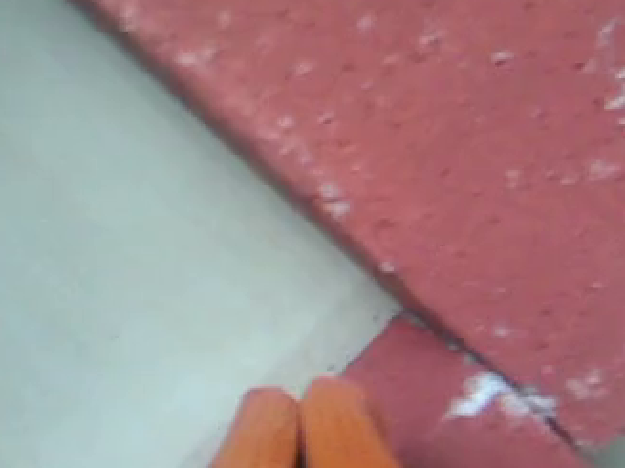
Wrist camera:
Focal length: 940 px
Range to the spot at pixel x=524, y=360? Approximately 159 mm.
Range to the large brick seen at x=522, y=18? Approximately 150 mm.
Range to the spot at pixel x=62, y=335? Approximately 189 mm.
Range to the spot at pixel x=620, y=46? Approximately 155 mm.
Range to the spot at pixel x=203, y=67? Approximately 139 mm.
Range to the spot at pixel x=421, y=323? Approximately 192 mm.
